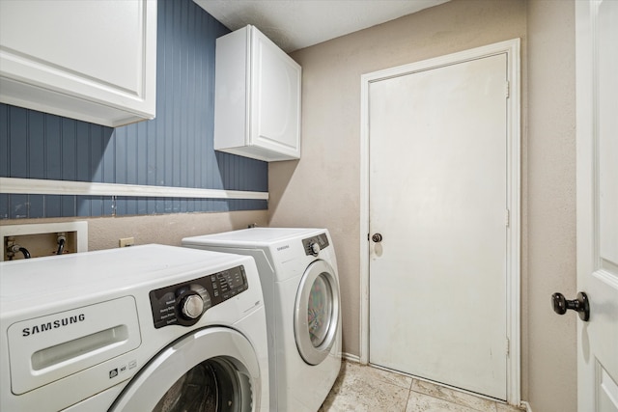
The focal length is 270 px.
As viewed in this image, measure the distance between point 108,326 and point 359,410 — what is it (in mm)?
1535

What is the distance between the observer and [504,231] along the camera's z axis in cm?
161

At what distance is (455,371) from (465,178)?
1.24 meters

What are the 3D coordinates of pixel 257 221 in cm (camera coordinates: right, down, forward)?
(-43, 13, 229)

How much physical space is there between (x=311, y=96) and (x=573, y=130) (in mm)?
1669

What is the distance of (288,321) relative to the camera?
4.14 feet

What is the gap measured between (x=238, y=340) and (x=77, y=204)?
3.27ft

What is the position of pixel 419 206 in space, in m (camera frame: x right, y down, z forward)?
(0.75, 0.01, 1.84)

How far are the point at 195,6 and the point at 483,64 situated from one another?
1827 mm

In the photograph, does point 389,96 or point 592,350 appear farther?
point 389,96

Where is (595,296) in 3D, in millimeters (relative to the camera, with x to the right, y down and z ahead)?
(711, 225, 679)

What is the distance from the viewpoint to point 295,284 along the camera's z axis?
134cm

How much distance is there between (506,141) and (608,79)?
1.06m

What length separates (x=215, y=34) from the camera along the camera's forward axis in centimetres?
188

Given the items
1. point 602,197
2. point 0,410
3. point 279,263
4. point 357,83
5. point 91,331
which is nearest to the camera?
point 0,410

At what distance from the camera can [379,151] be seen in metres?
1.98

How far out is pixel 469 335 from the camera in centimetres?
171

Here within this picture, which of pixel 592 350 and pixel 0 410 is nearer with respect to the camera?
pixel 0 410

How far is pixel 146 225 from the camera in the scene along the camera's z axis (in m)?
1.48

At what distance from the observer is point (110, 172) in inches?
52.4

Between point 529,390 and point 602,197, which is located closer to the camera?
point 602,197

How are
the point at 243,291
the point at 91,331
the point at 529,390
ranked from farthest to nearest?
the point at 529,390 > the point at 243,291 > the point at 91,331

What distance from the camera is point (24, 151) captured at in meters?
1.08
